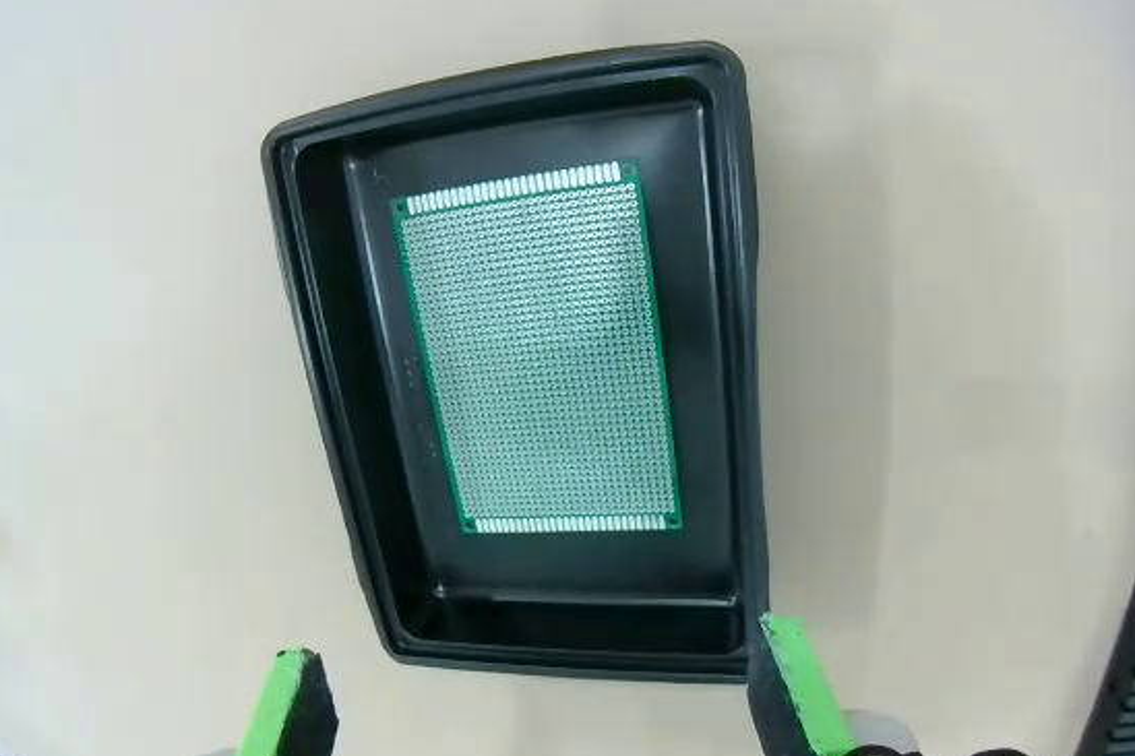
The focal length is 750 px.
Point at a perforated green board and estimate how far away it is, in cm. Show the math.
Position in the image: (542, 348)
Edge pixels: (514, 180), (564, 532)
Span in pixels = sqrt((564 - 514)^2 + (532 - 180)^2) = 356 px
Physical span: about 11.8 cm
Depth = focal length * physical span / span in pixels = 750 * 11.8 / 356 = 24.9 cm
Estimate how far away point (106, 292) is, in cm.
26.6
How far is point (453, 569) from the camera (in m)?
0.273
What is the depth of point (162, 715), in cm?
37.5
